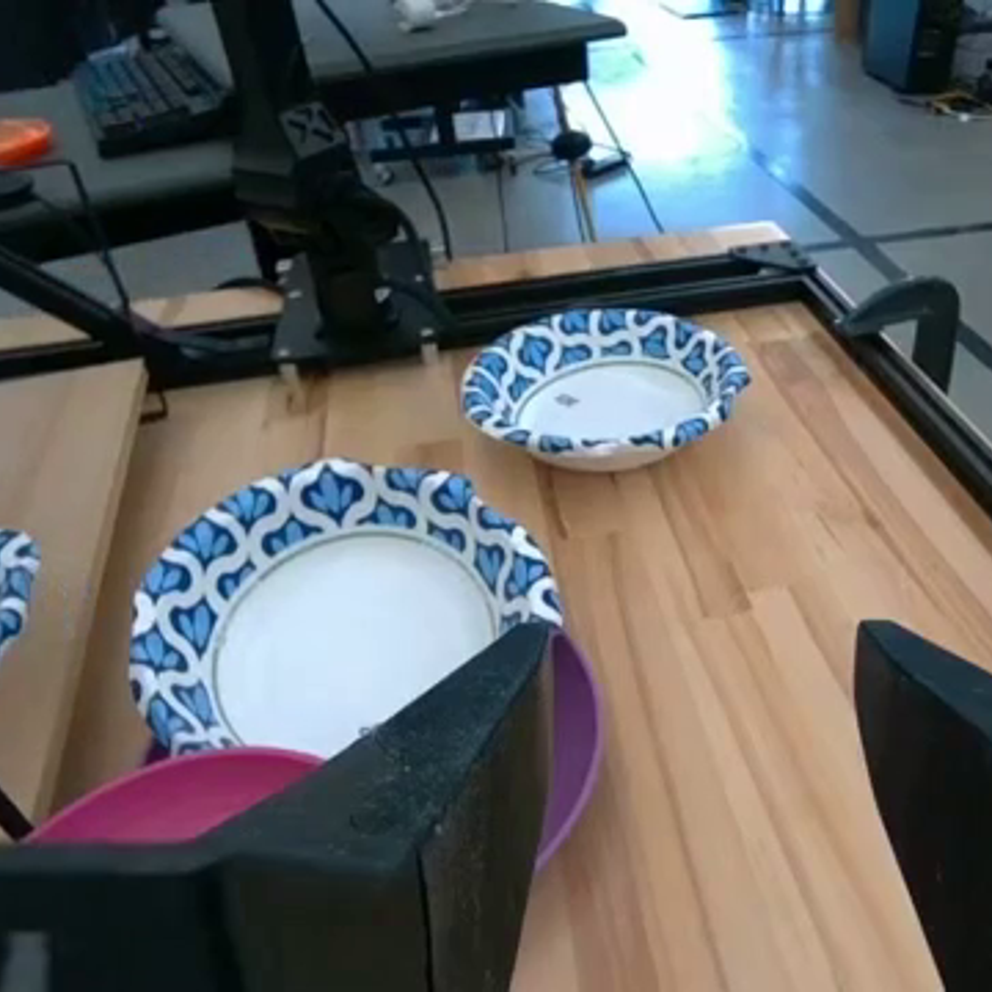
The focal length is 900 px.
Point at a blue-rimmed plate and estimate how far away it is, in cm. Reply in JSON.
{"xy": [351, 577], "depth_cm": 44.5}
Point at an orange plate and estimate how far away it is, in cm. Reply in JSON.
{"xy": [4, 141], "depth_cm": 95.9}
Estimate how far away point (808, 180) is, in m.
3.407
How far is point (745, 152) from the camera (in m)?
3.678
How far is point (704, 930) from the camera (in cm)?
33.2
